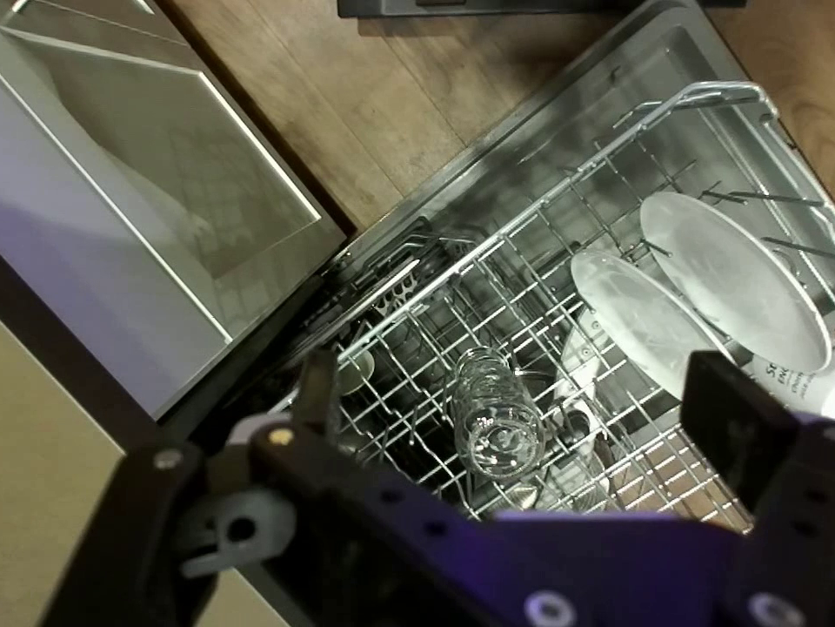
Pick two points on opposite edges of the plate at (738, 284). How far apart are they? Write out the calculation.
Physical size ~ 19.2 cm
Edges: (646, 198), (824, 366)
Apparent size = sqrt((824 - 646)**2 + (366 - 198)**2) = 245 px
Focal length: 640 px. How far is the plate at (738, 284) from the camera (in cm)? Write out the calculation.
Depth = focal length * physical size / apparent size = 640 * 19.2 / 245 = 50.2 cm
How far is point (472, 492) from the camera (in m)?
0.71
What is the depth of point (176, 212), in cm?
64.7
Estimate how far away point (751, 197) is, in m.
0.58
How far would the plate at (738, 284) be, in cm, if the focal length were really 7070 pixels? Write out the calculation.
Depth = focal length * physical size / apparent size = 7070 * 19.2 / 245 = 554.1 cm
